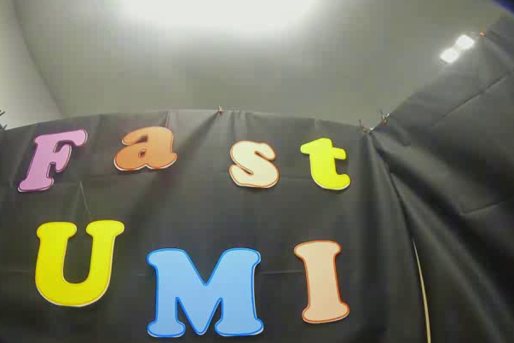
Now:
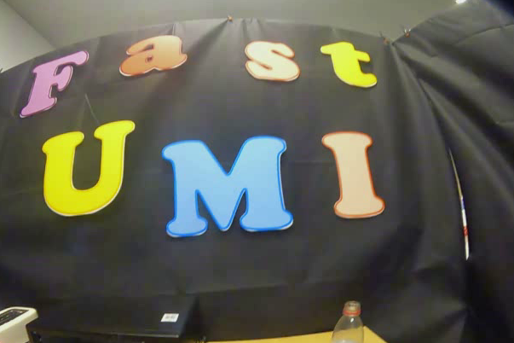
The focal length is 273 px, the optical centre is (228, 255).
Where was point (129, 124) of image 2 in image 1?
[119, 226]
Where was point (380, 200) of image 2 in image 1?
[345, 305]
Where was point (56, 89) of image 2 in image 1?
[54, 169]
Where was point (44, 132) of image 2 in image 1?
[40, 213]
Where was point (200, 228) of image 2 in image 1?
[179, 331]
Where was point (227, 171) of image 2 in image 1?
[205, 280]
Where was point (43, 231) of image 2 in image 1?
[32, 309]
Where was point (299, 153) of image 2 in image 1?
[272, 264]
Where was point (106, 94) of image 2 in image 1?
[100, 185]
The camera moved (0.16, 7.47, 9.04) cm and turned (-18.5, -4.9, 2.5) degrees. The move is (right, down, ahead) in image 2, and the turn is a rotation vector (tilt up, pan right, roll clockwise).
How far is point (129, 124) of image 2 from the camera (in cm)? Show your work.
Same point in image 1: (119, 226)
Lens distortion: too large to triangulate
Depth ≈ 66.9 cm
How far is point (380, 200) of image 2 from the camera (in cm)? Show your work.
Same point in image 1: (345, 305)
Lens distortion: too large to triangulate
Depth ≈ 69.5 cm
